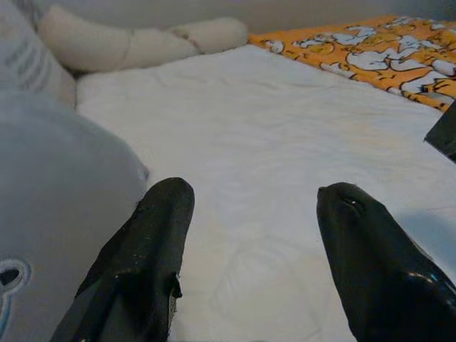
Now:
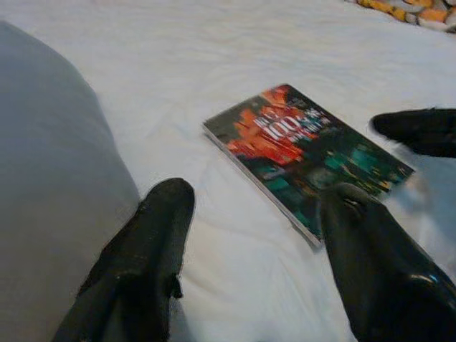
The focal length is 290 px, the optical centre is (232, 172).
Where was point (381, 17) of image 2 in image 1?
[428, 111]
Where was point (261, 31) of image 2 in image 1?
[305, 120]
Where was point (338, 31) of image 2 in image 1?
[382, 123]
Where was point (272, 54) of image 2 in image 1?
[313, 144]
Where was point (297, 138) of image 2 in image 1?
hidden
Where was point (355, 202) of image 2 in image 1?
on the gripper
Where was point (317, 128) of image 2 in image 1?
hidden
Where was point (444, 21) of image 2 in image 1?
out of view
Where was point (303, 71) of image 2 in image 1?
[341, 164]
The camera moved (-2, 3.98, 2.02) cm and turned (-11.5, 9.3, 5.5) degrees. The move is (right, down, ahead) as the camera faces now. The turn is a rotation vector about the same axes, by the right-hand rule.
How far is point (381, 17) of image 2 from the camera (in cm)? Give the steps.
Match in image 1: (428, 111)
Lens distortion: small
With the camera's turn undone = (428, 111) rotated by (11.5, -9.3, -5.5) degrees = (367, 39)
Shift in y = 39 - 17 = 22 px
Pixels from centre = 39 - 172 = -133 px
Depth = (focal length * move down - pixels from centre * move ahead) / shift = (290 * 3.98 - (-133) * 2.02) / 22 = (1154.2 - (-268.66)) / 22 = 1422.86 / 22 = 64.7 cm
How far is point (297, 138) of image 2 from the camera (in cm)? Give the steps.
Match in image 1: hidden, so can't triangulate
Estimated depth ~ 34.7 cm
